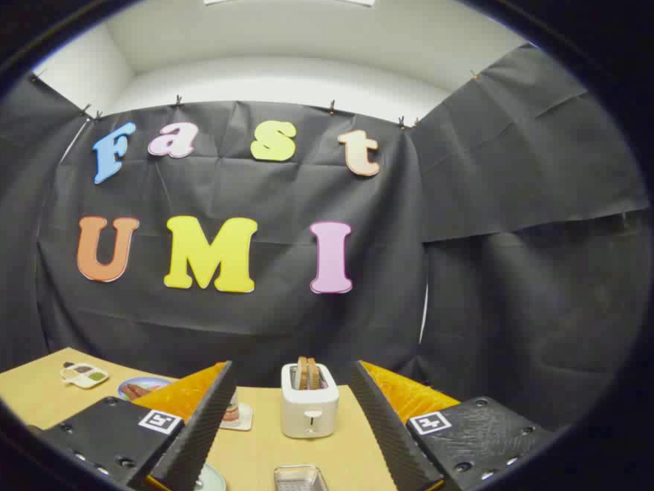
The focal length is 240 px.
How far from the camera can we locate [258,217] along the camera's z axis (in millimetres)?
827

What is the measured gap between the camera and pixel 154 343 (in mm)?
619

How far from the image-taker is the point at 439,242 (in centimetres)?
89.8

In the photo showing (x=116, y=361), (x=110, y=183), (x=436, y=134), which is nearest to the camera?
(x=116, y=361)

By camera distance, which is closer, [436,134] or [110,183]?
[110,183]

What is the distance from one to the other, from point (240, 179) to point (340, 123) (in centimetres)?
59.2

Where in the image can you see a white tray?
(84, 374)

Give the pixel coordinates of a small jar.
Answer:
[230, 410]

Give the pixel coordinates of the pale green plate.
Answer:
[208,486]

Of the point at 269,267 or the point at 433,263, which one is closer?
the point at 269,267

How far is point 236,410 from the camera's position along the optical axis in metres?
0.386

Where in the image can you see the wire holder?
(299, 484)

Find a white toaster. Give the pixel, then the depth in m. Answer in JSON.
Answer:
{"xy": [309, 408], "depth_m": 0.354}

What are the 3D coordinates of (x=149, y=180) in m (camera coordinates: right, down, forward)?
(-0.678, -0.308, 0.711)

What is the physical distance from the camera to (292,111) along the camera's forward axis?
945 mm

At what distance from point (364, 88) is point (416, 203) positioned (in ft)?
2.845

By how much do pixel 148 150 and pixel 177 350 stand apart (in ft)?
3.048

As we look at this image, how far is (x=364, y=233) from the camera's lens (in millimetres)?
905

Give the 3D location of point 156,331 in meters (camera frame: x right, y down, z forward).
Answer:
(-0.598, 0.347, 0.633)

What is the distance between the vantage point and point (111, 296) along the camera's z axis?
0.595 m

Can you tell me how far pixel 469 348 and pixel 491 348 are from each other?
0.090 meters

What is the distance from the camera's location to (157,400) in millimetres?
65
